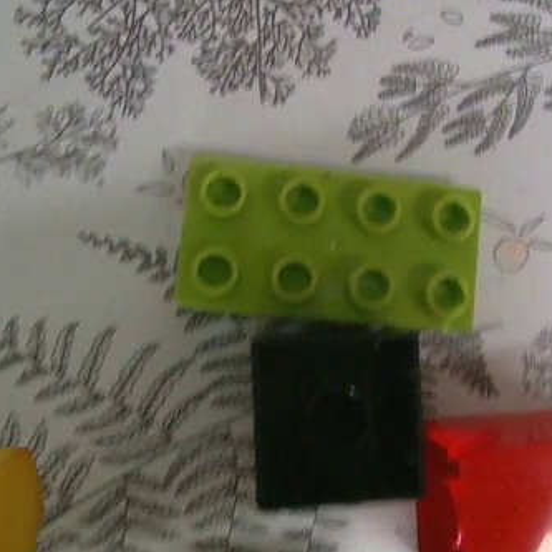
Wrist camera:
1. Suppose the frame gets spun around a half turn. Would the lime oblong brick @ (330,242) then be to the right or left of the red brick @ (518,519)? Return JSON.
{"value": "right"}
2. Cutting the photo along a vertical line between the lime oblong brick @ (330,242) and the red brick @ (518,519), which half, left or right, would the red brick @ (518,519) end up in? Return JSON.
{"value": "right"}
